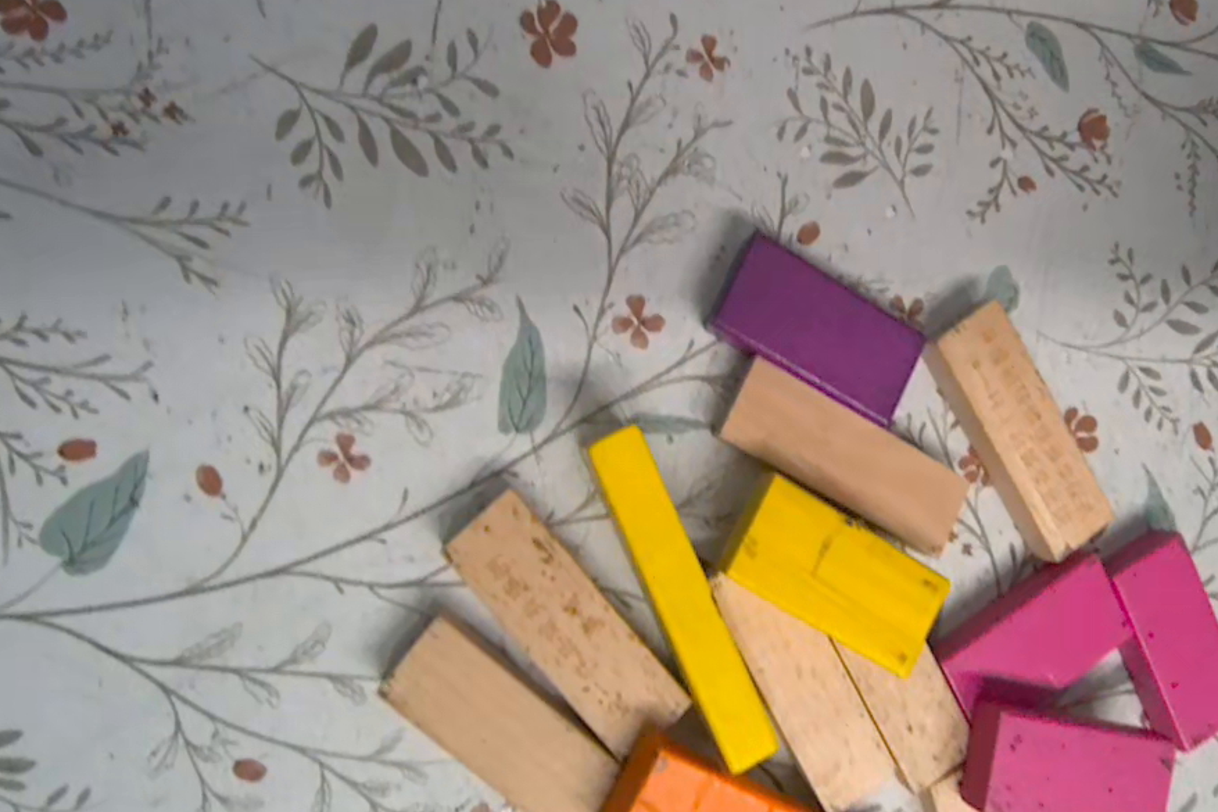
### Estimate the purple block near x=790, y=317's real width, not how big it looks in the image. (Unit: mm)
Roughly 28 mm

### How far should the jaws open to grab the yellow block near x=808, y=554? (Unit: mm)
Roughly 29 mm

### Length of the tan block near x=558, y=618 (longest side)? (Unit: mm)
Roughly 70 mm

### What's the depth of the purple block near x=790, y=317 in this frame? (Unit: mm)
Roughly 265 mm

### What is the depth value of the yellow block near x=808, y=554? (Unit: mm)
Roughly 251 mm

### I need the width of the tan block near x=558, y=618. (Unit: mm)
Roughly 25 mm

